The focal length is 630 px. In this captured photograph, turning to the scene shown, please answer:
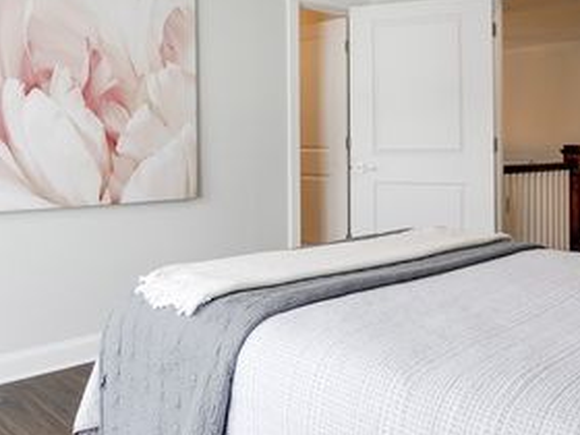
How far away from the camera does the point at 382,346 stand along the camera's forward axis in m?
1.33

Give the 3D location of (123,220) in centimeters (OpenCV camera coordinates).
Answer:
(-87, 1, 322)

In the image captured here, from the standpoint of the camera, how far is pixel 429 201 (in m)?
4.15

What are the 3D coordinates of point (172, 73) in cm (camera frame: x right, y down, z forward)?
(-63, -77, 328)

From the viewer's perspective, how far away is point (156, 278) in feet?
5.82

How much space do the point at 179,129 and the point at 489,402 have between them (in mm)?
2516

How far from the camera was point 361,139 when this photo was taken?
432 cm

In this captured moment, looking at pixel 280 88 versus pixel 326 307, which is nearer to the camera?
pixel 326 307

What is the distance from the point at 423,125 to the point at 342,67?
28.9 inches

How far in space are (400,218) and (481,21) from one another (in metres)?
1.32

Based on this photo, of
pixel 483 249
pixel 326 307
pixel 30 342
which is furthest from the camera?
pixel 30 342

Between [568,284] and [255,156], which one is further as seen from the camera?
[255,156]

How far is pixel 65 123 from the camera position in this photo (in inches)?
112

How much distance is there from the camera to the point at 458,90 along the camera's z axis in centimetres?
401

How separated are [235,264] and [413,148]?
2.52 m

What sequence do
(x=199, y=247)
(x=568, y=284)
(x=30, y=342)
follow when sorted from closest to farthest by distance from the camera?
(x=568, y=284) < (x=30, y=342) < (x=199, y=247)

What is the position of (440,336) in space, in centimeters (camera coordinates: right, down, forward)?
(30, 24, 142)

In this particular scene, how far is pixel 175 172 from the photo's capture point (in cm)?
335

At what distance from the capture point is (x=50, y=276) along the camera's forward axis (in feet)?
9.73

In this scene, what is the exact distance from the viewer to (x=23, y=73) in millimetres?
2670

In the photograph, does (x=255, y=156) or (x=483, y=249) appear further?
(x=255, y=156)

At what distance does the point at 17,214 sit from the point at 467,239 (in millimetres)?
1917

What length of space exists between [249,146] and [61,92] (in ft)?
4.21
